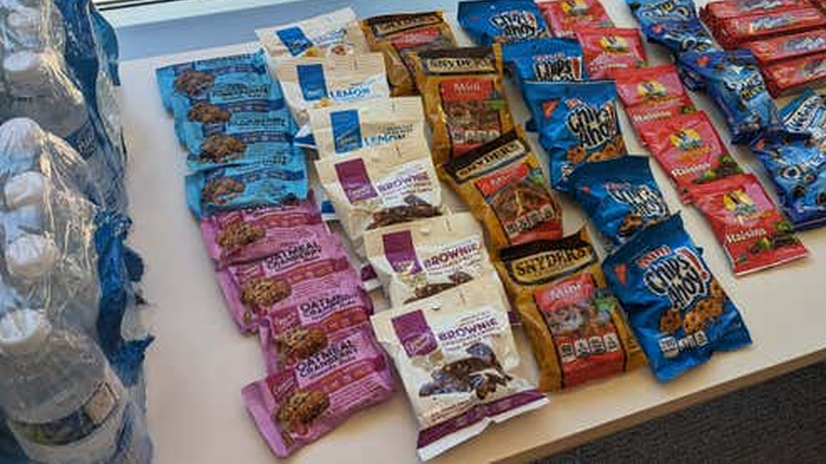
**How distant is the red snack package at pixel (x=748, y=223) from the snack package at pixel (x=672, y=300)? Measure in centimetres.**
Just about 15.1 cm.

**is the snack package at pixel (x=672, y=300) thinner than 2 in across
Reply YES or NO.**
NO

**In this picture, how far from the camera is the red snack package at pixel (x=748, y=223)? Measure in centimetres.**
The camera is 123.7 cm from the red snack package at pixel (x=748, y=223).

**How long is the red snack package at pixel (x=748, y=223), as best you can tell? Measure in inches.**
Around 4.5 in long.

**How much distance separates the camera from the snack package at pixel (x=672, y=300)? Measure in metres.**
It's 1.136 m away.

